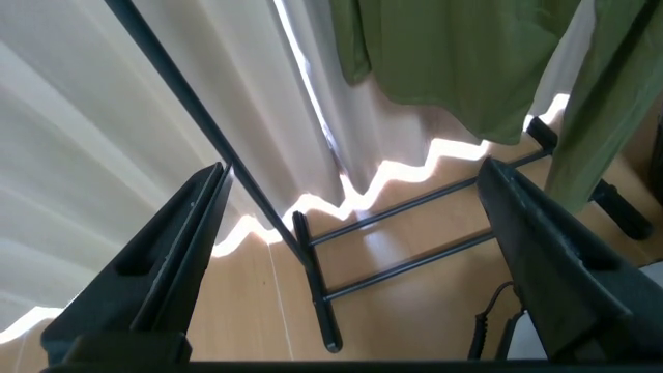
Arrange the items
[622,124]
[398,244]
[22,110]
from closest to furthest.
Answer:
[622,124]
[22,110]
[398,244]

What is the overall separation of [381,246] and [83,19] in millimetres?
747

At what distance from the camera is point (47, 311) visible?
1.019 meters

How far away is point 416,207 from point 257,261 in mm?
464

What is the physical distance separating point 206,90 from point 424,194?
61.3cm

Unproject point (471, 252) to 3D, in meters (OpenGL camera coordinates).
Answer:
(0.349, -0.160, -0.806)

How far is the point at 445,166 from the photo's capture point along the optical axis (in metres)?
0.959

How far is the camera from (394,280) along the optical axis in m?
0.816

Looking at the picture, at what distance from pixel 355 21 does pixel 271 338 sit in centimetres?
71.1

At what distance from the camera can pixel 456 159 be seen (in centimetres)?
96.2

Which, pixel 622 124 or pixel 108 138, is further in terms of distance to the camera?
pixel 108 138

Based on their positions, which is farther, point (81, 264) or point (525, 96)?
point (81, 264)

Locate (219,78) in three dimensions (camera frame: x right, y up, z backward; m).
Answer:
(-0.199, 0.199, -0.622)

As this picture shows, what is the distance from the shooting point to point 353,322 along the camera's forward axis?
782 millimetres

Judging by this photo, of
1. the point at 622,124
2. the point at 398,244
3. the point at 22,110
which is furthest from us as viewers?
the point at 398,244

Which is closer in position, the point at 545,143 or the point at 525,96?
the point at 525,96

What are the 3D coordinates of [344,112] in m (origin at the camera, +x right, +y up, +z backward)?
(0.037, 0.155, -0.713)

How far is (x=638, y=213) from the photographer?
737mm

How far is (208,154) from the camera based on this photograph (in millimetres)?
772

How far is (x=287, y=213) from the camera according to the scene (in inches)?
38.01

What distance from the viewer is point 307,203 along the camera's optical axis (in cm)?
97.4

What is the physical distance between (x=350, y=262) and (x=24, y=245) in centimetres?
79.0

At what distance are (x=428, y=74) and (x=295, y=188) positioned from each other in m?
0.504
